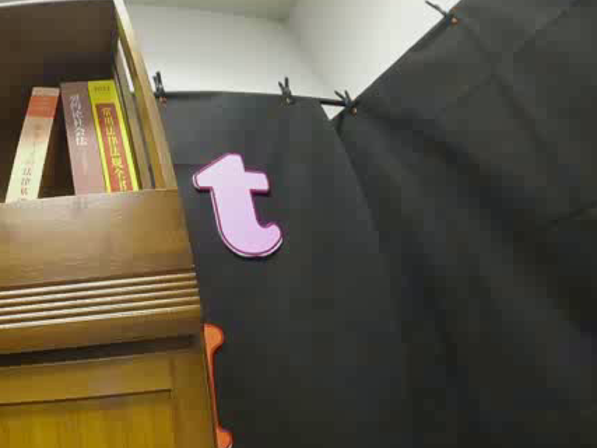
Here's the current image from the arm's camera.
Q: Which has the larger depth value, the surface at column 435, row 361 or the surface at column 7, row 443?
A) the surface at column 7, row 443
B) the surface at column 435, row 361
A: B
Q: Which has the larger depth value, the surface at column 172, row 385 or the surface at column 116, row 46?
A) the surface at column 116, row 46
B) the surface at column 172, row 385
A: A
Q: Which has the larger depth value, the surface at column 84, row 10 or the surface at column 278, row 38?
A) the surface at column 278, row 38
B) the surface at column 84, row 10
A: A
Q: From the viewpoint of this shot, is the surface at column 144, row 265 under 170 mm away?
A) No
B) Yes
A: A
